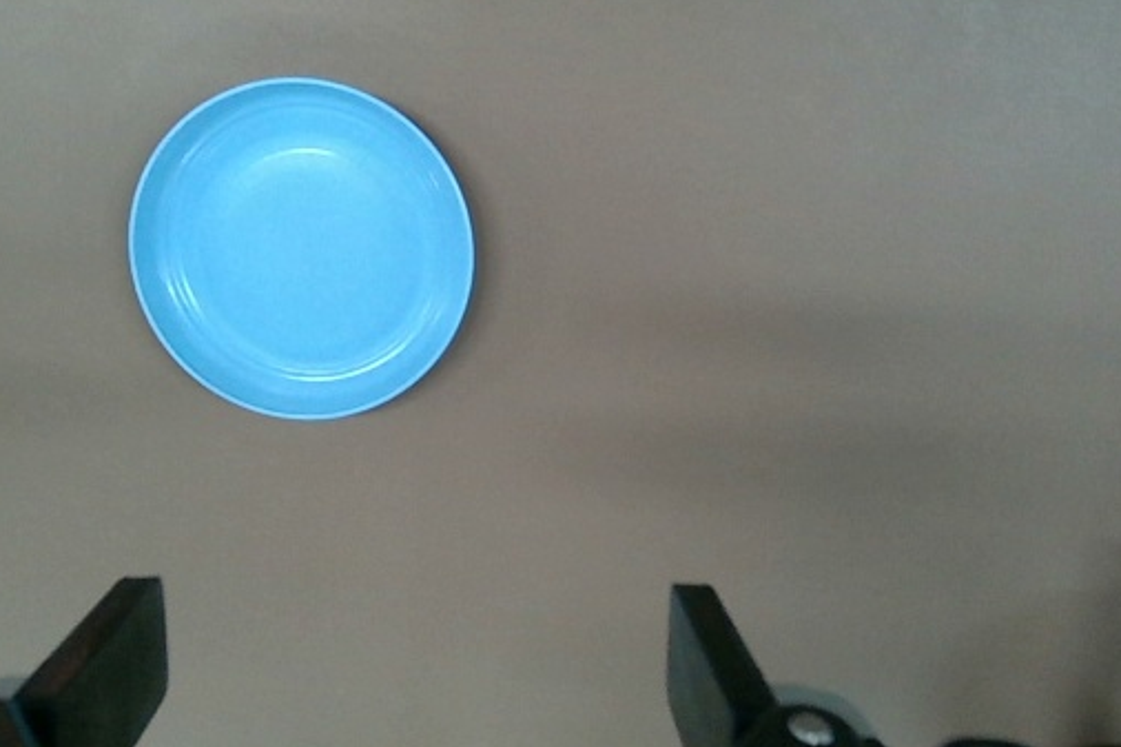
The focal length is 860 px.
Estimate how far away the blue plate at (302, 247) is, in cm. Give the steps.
Actual size ≈ 20.1 cm
Opposite edges: (177, 124), (426, 373)
Apparent size = √((426 - 177)² + (373 - 124)²) = 352 px
Distance from the camera = focal length × actual size / apparent size = 860 × 20.1 / 352 = 49.1 cm
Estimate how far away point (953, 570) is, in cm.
54.9
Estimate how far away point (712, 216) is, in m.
0.505
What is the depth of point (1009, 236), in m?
0.504
